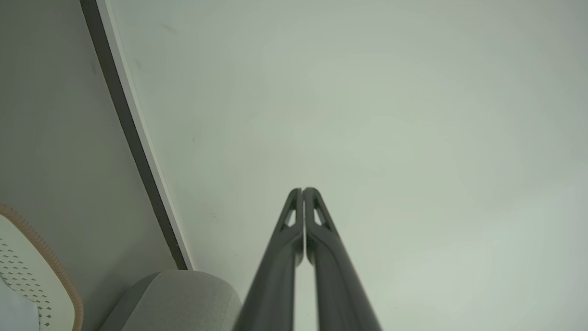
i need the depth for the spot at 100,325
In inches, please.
22.0 in
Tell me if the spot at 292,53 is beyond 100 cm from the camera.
nope
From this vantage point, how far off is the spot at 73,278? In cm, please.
49.8 cm
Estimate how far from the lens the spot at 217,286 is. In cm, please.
66.2 cm
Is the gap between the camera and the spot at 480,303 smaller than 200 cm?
yep
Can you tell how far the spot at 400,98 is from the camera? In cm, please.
58.8 cm
